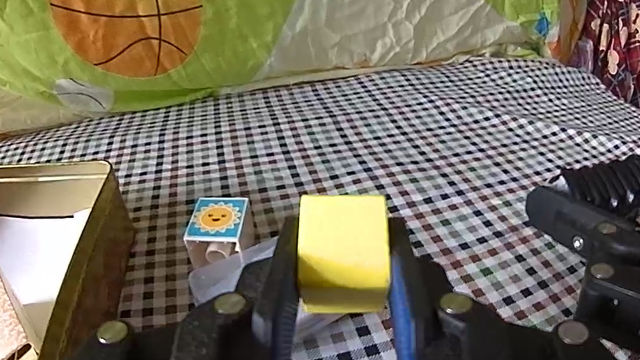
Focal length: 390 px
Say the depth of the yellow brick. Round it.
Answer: 10 centimetres
